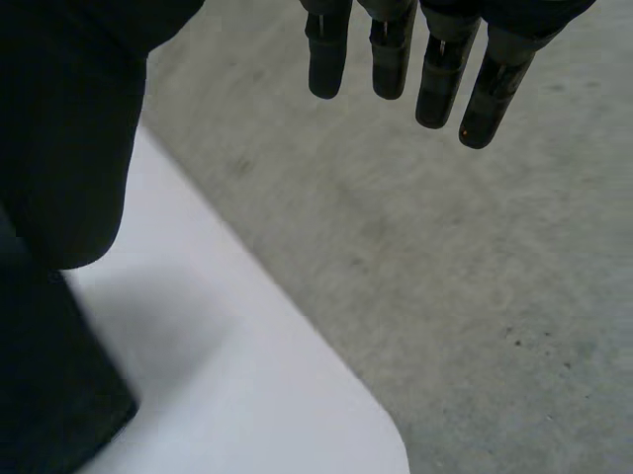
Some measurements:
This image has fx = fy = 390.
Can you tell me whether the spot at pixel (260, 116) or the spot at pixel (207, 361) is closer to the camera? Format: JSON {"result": "spot at pixel (207, 361)"}
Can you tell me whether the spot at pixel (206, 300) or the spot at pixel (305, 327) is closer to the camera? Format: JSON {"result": "spot at pixel (206, 300)"}
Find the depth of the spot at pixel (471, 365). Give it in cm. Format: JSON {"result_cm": 54.9}
